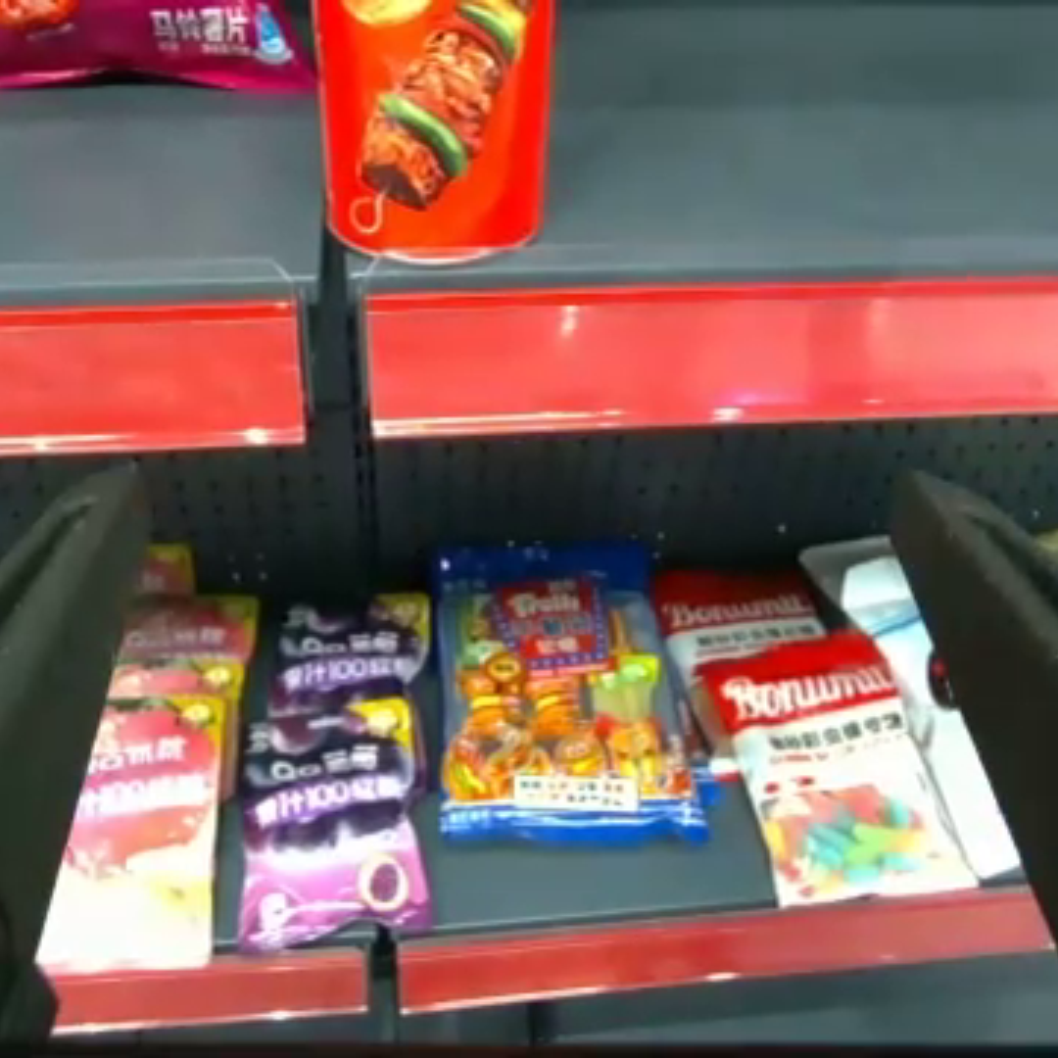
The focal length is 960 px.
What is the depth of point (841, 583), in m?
0.71
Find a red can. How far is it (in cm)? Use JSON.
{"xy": [436, 121], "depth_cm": 24.7}
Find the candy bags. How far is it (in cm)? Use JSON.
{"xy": [559, 706], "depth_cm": 62.3}
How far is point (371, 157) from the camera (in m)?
0.26
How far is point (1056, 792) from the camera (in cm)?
9.2
